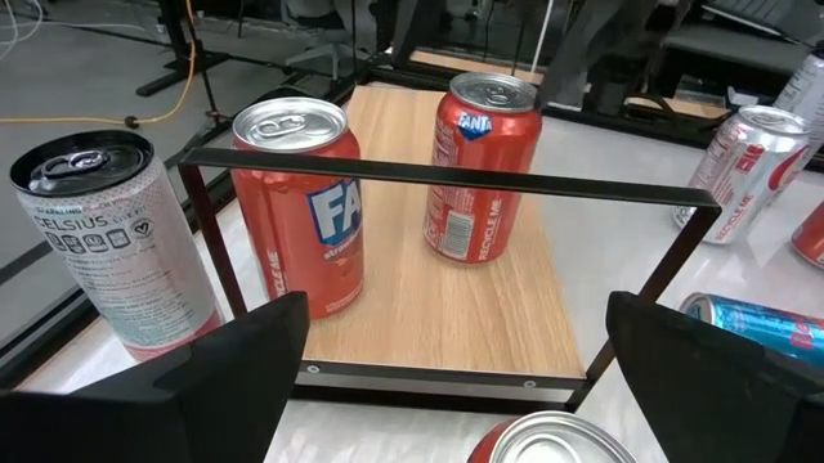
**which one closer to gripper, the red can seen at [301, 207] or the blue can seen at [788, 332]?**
the red can

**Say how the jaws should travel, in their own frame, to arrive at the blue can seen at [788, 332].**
right 23.8 cm, then down 9.9 cm, then forward 14.1 cm

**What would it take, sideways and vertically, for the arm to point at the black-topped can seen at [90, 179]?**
left 15.0 cm, then up 1.8 cm

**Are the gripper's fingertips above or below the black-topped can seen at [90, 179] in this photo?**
below

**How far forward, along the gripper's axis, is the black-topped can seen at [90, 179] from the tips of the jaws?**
7.7 cm

